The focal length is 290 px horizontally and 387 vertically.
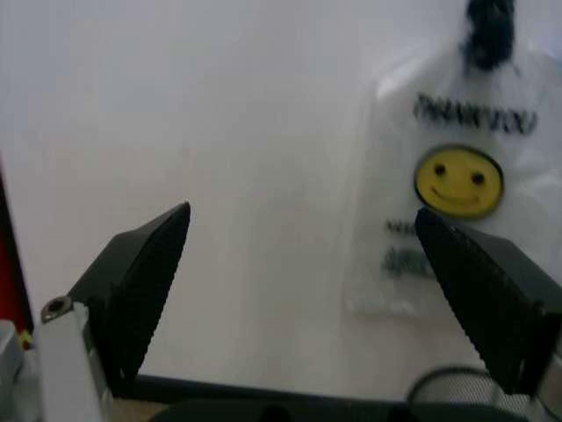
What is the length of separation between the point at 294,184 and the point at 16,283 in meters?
0.59

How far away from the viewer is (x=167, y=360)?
23.72 inches

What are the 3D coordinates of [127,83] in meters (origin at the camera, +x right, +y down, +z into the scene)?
(-0.246, -0.159, 0.463)

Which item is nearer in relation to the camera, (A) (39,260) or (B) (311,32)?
(B) (311,32)

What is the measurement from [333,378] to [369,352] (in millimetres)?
87

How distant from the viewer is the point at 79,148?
0.49 m

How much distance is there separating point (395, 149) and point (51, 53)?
56.6cm

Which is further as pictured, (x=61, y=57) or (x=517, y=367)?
(x=61, y=57)

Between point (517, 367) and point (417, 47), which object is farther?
point (417, 47)

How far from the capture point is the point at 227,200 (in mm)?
506

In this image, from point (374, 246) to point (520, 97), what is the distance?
0.27m

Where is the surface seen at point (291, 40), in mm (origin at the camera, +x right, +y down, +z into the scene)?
(20, -199, 437)

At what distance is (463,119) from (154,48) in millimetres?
491

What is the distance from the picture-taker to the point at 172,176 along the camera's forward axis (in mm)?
500

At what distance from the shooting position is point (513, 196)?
0.44 metres

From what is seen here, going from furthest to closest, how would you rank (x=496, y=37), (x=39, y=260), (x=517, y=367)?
(x=39, y=260)
(x=496, y=37)
(x=517, y=367)

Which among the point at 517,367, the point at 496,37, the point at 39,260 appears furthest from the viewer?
the point at 39,260

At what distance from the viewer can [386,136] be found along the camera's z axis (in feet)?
1.45

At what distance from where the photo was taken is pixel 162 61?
1.486 ft

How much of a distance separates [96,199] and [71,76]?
0.16 m

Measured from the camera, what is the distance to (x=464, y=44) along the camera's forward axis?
413 mm

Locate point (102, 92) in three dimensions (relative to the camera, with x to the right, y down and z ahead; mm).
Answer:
(-292, -149, 469)

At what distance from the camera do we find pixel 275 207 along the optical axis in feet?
1.66
